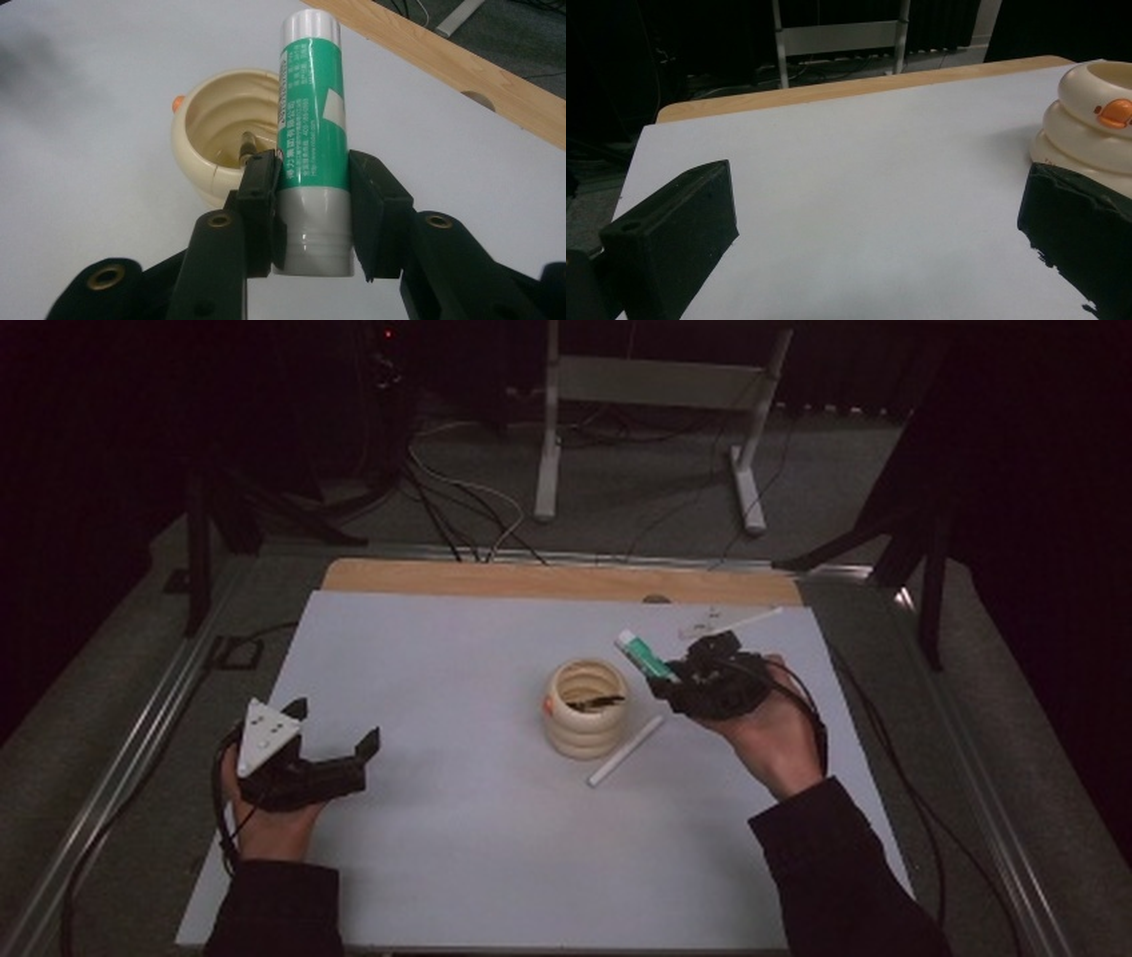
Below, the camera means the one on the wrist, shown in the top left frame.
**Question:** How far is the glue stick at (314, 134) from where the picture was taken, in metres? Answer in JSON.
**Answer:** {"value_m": 0.097}

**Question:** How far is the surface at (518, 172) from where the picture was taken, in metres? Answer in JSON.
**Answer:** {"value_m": 0.286}

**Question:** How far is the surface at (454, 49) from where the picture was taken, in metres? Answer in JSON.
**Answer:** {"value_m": 0.390}

